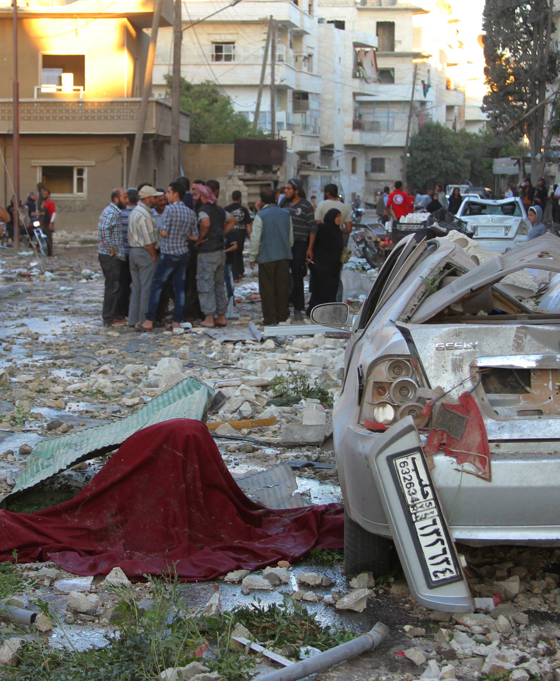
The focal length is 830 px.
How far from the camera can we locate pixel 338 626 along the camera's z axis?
130 inches

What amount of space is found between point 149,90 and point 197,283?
17.0 metres

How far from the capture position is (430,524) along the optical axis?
3.08m

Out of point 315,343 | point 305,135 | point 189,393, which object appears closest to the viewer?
point 189,393

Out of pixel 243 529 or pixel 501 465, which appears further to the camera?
pixel 243 529

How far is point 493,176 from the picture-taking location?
78.1 meters

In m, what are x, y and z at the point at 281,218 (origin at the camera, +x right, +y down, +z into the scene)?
(0.03, -1.65, 11.26)

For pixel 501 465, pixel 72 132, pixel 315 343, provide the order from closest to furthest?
pixel 501 465, pixel 315 343, pixel 72 132

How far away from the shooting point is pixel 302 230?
1198 centimetres

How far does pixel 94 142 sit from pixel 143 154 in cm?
232

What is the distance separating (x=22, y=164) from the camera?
34812mm

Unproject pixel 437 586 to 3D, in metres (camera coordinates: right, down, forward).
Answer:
(0.58, 0.90, 3.04)

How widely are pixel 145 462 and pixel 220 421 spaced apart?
2.88 meters

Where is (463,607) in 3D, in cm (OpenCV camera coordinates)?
(67, 97, 302)

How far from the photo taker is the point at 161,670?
2.86 meters

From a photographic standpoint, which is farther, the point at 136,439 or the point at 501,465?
the point at 136,439

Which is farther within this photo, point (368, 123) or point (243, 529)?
point (368, 123)

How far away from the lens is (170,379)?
7.99 metres

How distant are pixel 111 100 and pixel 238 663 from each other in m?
33.2

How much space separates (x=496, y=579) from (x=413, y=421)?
3.36 ft

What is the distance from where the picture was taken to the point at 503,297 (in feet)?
15.5

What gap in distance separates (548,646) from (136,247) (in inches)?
342

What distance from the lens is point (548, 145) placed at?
27328 mm
